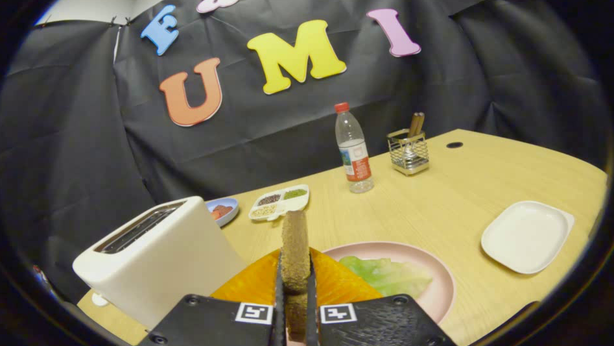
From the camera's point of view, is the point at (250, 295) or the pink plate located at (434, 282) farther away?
the pink plate located at (434, 282)
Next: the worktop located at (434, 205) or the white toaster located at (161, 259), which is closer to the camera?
the white toaster
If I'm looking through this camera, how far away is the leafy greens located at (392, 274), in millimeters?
about 189 mm
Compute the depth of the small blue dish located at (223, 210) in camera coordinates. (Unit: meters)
about 0.564 m
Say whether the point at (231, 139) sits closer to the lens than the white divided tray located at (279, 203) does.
nope
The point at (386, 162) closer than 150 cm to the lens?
yep
